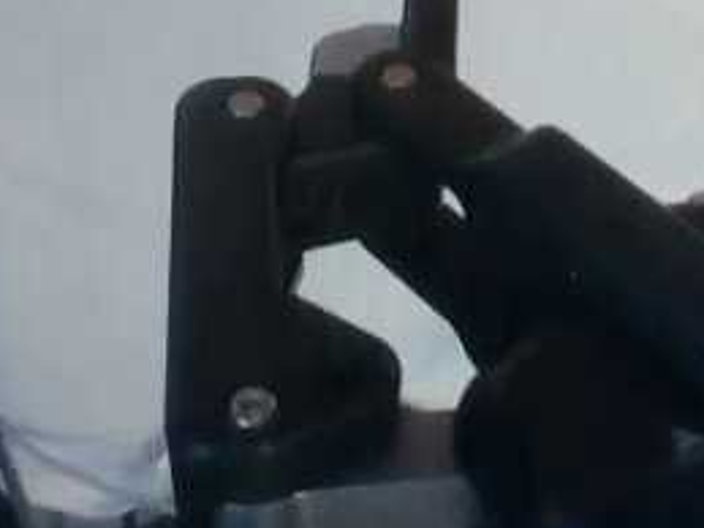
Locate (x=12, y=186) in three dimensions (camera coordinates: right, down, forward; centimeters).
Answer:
(-15.1, -3.5, 76.6)

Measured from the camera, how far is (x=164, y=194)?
766 millimetres

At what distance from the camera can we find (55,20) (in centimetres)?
69.0

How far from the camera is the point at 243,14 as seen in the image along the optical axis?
683mm

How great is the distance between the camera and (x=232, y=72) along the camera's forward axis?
27.94 inches

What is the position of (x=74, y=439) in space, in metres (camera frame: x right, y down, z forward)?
(-0.145, 0.092, 0.906)

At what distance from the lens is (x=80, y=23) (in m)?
0.691

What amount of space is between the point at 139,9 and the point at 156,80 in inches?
1.50

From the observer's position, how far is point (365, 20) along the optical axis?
0.681 m

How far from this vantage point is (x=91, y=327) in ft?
2.750

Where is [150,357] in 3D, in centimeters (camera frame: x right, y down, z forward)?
(-10.0, 4.7, 85.6)

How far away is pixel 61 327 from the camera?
2.752 feet

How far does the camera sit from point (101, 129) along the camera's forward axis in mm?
736
